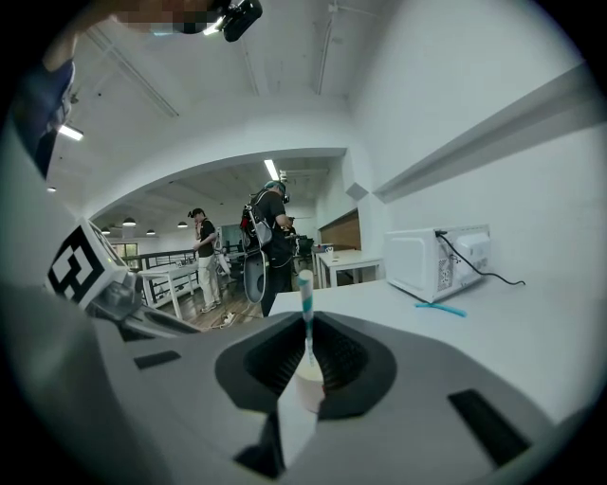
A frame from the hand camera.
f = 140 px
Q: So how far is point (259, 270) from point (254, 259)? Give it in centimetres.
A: I get 10.7 centimetres.
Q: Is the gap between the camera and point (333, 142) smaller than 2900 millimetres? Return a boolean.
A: True
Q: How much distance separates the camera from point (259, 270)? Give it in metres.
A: It's roughly 1.194 metres from the lens.
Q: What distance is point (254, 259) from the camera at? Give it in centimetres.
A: Roughly 119.6 centimetres.
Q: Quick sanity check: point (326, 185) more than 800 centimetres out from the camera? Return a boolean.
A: False
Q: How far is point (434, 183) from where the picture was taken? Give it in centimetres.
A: Roughly 80.3 centimetres from the viewpoint.
